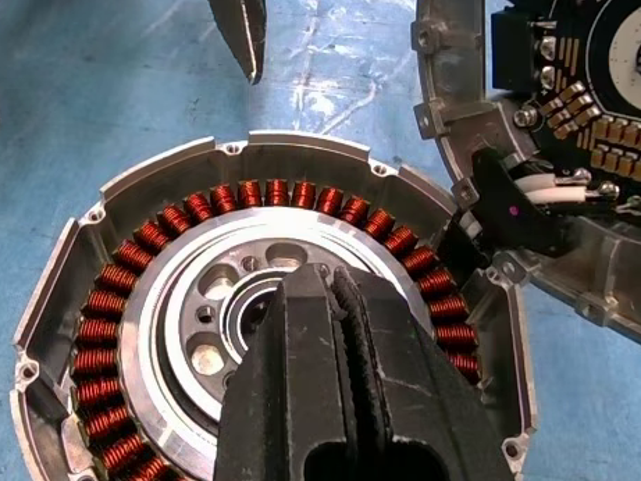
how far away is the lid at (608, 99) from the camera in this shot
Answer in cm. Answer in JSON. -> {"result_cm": 9.4}
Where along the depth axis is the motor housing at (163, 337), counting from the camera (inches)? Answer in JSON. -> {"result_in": 4.0}
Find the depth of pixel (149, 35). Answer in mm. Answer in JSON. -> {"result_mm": 207}
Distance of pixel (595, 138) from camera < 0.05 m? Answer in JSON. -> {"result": false}
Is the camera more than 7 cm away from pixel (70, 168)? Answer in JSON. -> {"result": true}
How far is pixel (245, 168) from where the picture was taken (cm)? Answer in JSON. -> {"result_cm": 12.8}
